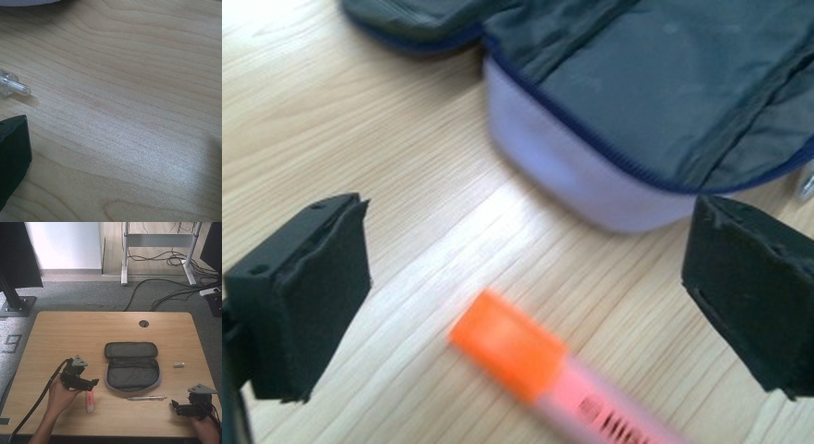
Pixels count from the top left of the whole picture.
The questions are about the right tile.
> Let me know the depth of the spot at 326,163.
186 millimeters.
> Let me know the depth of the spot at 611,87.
209 millimeters.
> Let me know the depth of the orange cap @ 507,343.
147 millimeters.
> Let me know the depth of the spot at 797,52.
221 millimeters.
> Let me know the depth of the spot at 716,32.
230 millimeters.
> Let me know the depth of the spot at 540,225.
184 millimeters.
